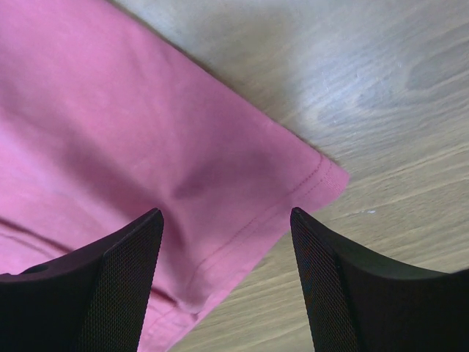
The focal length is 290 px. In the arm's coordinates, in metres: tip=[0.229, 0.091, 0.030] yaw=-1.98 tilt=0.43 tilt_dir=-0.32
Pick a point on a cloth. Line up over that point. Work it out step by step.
Cloth: at (118, 130)
Going straight down, the gripper lands at: (226, 200)
Error right in the image: about -0.055 m
Error up in the image: about 0.042 m
Image right, in the arm's axes = (cos(yaw), sin(yaw)) = (cos(-1.98), sin(-1.98)) = (-0.398, -0.917)
Image up, in the arm's axes = (-sin(yaw), cos(yaw)) = (0.917, -0.398)
Move = error right * image right + error up * image up = -0.055 * (-0.398, -0.917) + 0.042 * (0.917, -0.398) = (0.060, 0.034) m
Target = tip + move = (0.229, 0.091) + (0.060, 0.034) = (0.289, 0.125) m
Distance to move = sqrt(0.060^2 + 0.034^2) = 0.069 m
Lined up before the move (within 0.02 m)? 0.069 >= 0.02, so no
